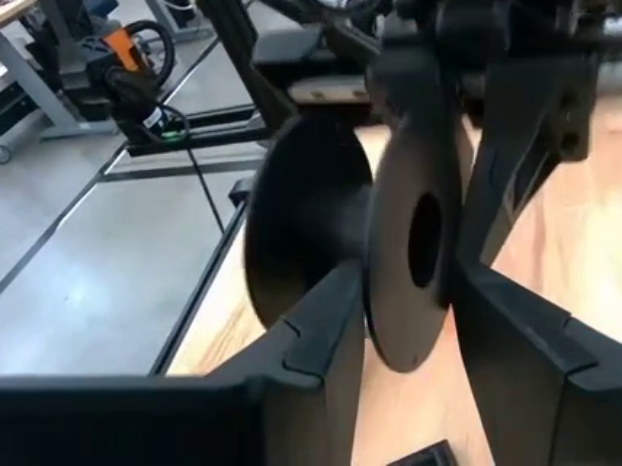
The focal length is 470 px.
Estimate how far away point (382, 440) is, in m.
0.312
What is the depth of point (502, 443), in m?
0.078
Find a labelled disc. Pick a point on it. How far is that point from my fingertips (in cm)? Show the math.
Where the fingertips would meet: at (405, 282), depth ≈ 10.9 cm
Labelled disc: at (414, 211), depth ≈ 12.3 cm
Forward = object depth - fingertip depth = 12.3 - 10.9 = 1.4 cm
Right of the fingertips ≈ 0.4 cm
Down from the fingertips ≈ -1.6 cm
Straight-line distance = √(forward² + right² + down²) = √(1.4² + 0.4² + (-1.6)²) = 2.2 cm
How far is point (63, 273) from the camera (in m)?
1.903
